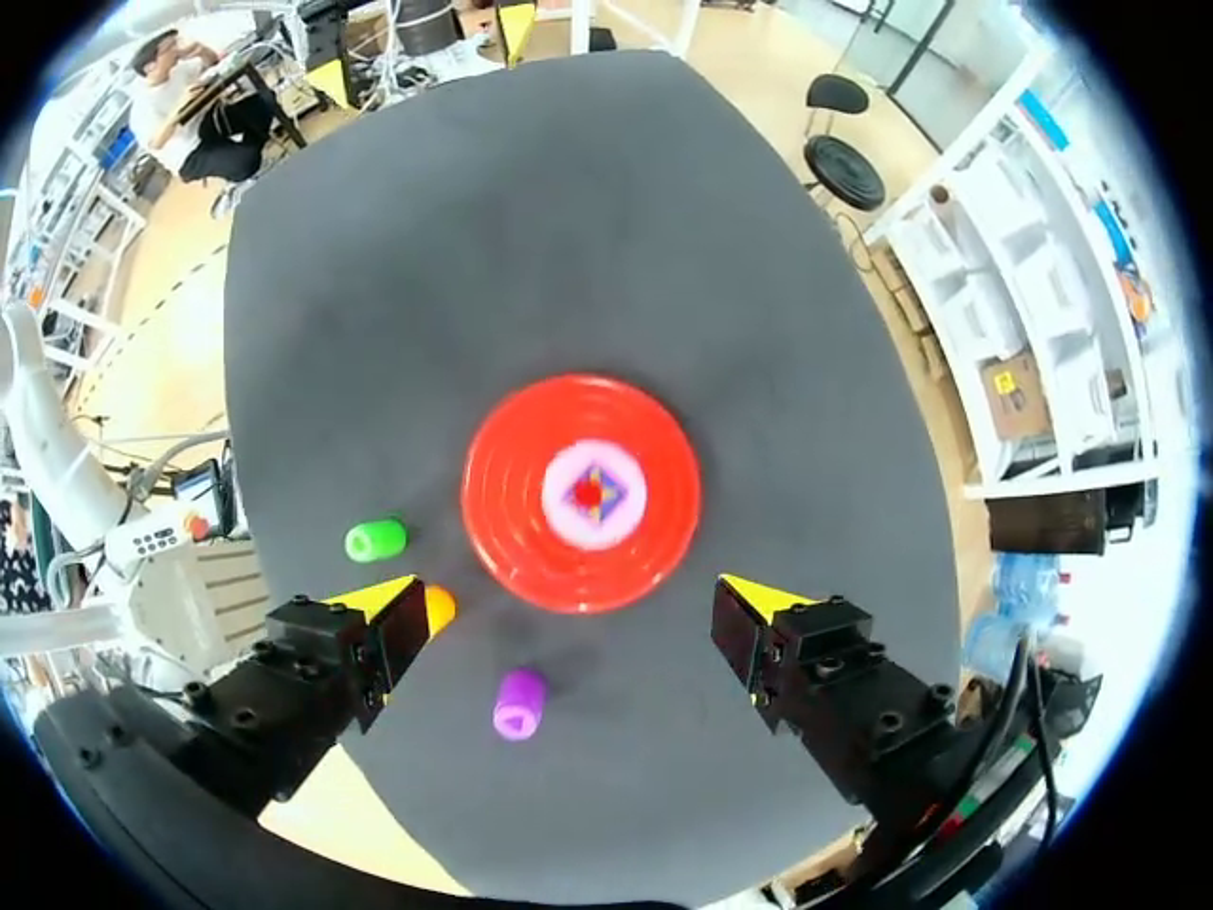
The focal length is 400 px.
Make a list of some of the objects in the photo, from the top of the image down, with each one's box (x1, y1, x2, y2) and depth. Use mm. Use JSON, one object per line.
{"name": "black stool", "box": [804, 74, 885, 212], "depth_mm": 818}
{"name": "cardboard box", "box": [893, 286, 932, 334], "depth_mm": 1085}
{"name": "red plate", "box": [461, 373, 701, 614], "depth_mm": 266}
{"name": "pink round object", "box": [540, 440, 646, 550], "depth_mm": 272}
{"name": "green cylinder", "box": [345, 518, 407, 563], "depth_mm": 249}
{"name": "purple cylinder", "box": [493, 667, 546, 741], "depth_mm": 232}

